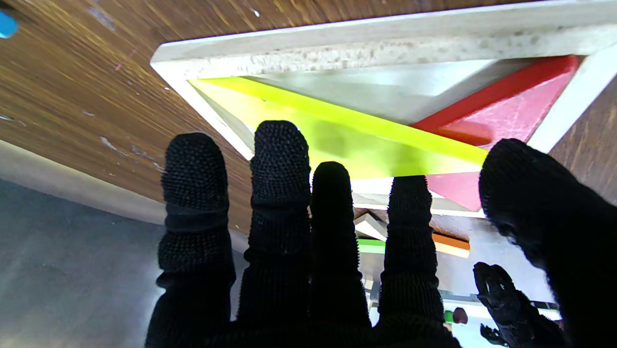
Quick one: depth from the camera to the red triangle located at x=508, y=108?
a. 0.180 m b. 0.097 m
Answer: b.
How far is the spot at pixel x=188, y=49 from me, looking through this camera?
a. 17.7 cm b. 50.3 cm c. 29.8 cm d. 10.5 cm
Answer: d.
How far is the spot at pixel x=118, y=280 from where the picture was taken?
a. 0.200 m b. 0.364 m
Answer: b.
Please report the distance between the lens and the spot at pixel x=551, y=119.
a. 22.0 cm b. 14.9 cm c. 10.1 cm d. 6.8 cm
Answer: c.
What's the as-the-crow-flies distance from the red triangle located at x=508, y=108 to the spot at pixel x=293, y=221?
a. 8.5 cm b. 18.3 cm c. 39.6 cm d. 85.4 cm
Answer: a.
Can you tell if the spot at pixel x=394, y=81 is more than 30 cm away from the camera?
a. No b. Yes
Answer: a.
